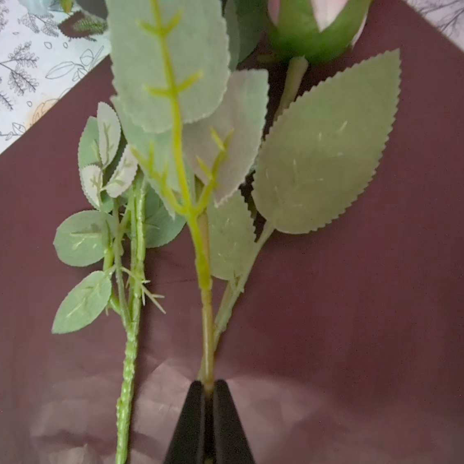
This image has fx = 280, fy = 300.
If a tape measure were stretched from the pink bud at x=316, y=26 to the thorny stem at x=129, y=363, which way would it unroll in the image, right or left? left
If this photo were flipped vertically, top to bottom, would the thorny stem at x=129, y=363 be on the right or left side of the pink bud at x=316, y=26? left
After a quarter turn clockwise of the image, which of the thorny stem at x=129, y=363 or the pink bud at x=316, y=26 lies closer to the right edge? the pink bud
